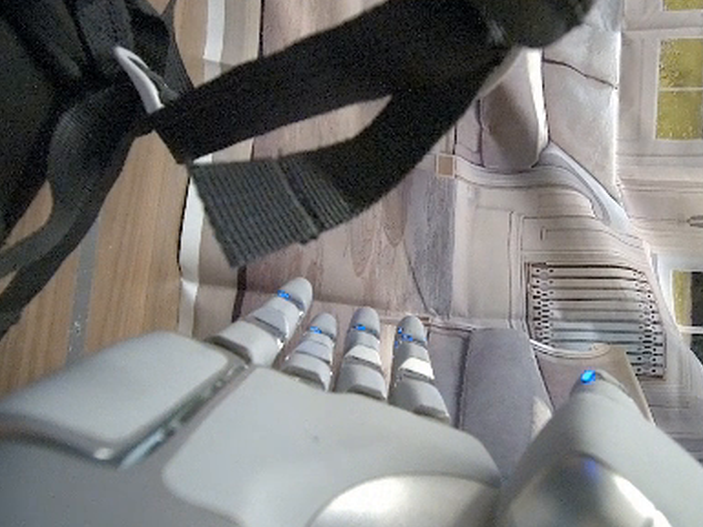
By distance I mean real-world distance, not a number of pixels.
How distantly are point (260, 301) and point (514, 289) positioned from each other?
31.2cm

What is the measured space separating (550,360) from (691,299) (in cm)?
30.0

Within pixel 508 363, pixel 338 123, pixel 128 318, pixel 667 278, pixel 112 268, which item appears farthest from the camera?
pixel 667 278

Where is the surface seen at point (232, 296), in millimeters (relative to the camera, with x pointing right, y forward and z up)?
(-120, 460, -34)

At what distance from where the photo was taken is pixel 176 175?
43.8 cm

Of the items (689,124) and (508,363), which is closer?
(508,363)

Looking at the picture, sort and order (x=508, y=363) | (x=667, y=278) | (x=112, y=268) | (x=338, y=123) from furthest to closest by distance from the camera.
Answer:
1. (x=667, y=278)
2. (x=338, y=123)
3. (x=508, y=363)
4. (x=112, y=268)

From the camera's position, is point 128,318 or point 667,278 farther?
point 667,278

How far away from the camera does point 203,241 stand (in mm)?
460

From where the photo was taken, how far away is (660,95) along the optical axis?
0.592 metres

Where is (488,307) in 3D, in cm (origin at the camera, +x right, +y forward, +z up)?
(17.8, 49.8, -5.2)

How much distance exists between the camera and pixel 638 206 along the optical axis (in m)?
0.587

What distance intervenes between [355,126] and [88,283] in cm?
32.2

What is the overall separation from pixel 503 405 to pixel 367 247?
0.236 meters

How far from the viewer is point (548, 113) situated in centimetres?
56.2

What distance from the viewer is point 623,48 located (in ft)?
2.046

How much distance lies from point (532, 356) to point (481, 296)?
96 millimetres

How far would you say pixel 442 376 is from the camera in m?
0.451

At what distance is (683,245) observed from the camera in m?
0.561

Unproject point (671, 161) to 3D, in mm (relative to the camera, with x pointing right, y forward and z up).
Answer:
(509, 575, 153)

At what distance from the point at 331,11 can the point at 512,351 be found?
43.6 centimetres

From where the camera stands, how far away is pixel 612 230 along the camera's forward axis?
50.3 centimetres

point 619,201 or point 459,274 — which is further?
point 619,201
